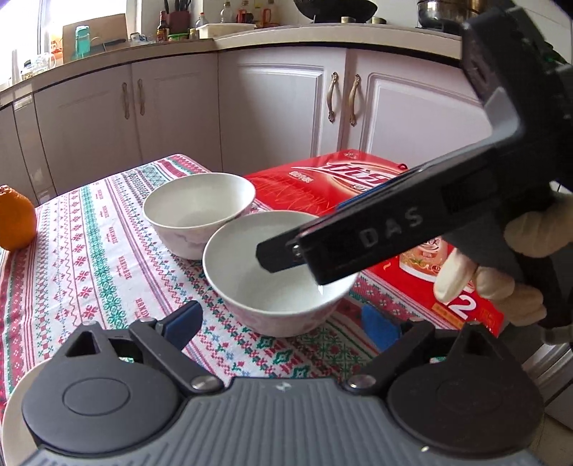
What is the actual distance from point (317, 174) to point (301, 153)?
424mm

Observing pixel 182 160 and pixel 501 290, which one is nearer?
pixel 501 290

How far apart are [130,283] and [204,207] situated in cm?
11.8

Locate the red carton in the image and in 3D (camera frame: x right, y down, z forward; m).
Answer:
[322,179], at (0.064, -0.101, 0.428)

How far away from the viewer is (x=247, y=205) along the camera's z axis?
0.23 meters

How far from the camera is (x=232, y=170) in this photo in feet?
3.91

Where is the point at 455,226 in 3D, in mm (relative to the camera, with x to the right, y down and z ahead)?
(57, -5, 75)

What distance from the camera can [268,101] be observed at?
0.83 metres

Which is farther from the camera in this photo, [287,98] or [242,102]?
[242,102]

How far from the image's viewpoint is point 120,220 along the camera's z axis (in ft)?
1.00

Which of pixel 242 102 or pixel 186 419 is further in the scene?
pixel 242 102

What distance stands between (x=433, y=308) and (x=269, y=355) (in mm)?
168

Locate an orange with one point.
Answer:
(16, 222)

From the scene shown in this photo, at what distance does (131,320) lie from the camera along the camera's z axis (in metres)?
0.19

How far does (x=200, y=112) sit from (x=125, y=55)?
431mm

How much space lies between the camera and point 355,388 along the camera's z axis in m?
0.05

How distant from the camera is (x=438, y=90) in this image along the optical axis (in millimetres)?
453

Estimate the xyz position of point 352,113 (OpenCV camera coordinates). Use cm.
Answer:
(18.4, -34.2, 64.0)

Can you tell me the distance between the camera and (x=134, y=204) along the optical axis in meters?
0.33
